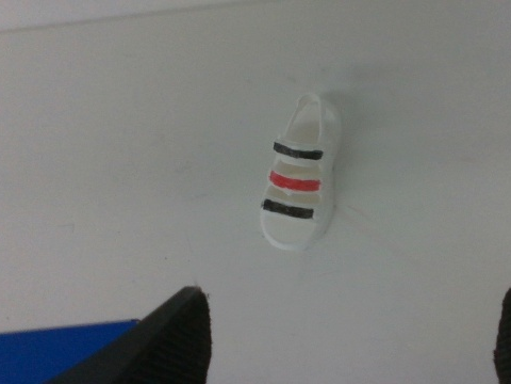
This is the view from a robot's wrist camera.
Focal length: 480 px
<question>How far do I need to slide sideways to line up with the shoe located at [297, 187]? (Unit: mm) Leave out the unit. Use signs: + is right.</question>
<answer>-29</answer>
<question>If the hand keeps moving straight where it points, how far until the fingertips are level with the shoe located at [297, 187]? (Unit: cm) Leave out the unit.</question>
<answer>24.1</answer>
